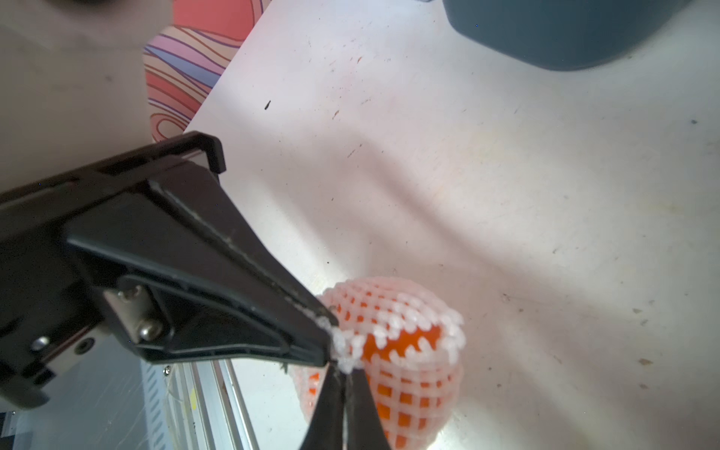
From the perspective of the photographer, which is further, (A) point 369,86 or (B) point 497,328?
(A) point 369,86

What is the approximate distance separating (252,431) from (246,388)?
30 millimetres

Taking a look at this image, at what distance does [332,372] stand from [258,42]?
49.6 centimetres

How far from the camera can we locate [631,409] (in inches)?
4.28

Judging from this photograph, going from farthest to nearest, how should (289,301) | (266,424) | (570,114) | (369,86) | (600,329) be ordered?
(369,86)
(266,424)
(570,114)
(600,329)
(289,301)

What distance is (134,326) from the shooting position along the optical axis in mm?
95

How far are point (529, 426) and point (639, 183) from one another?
0.414 ft

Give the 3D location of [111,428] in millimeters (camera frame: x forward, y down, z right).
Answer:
(299, 226, -279)

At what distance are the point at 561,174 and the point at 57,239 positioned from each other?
22.4 cm

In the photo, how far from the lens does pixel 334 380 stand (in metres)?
0.079

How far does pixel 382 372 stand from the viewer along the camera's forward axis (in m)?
0.090

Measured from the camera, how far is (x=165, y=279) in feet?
0.260

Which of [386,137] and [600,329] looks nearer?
[600,329]

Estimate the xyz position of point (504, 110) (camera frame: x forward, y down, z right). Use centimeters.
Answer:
(17.4, -7.4, 10.9)

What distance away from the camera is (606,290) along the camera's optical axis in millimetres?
123

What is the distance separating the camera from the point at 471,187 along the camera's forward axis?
17.0 centimetres

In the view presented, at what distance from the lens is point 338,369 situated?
0.083 metres

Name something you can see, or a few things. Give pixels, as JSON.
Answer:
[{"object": "mesh", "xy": [413, 374]}]
